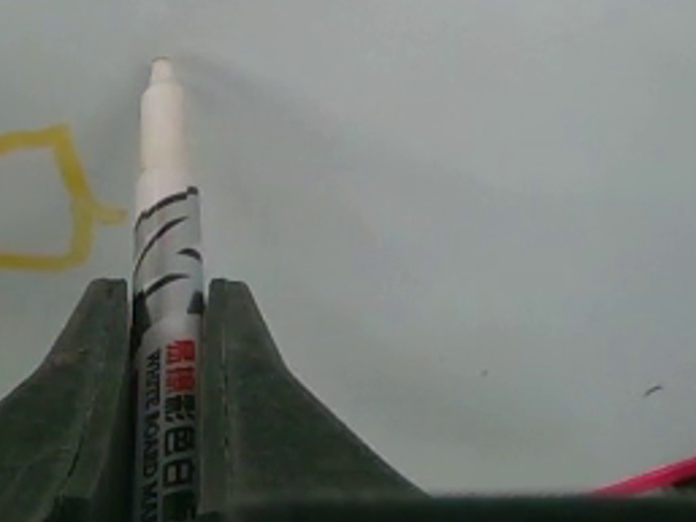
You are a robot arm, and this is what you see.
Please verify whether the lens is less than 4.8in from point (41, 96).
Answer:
No
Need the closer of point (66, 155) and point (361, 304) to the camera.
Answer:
Point (66, 155)
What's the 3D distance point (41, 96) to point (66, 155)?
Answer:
0.5in
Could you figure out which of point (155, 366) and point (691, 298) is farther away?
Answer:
Point (691, 298)
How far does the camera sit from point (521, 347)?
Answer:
9.7in
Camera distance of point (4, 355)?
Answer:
8.6in
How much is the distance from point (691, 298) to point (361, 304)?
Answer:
3.0in
